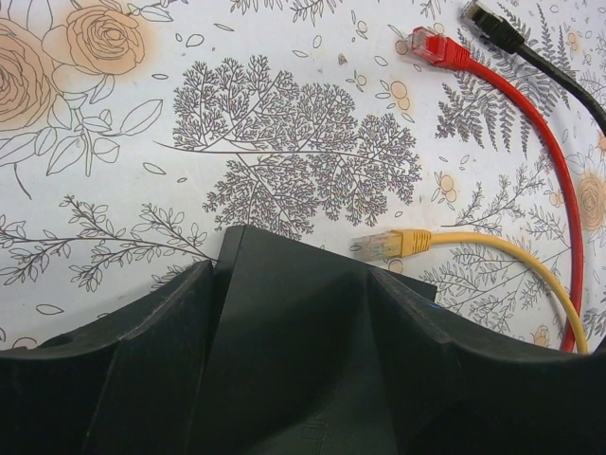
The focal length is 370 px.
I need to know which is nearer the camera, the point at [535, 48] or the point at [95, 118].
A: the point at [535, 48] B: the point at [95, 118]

B: the point at [95, 118]

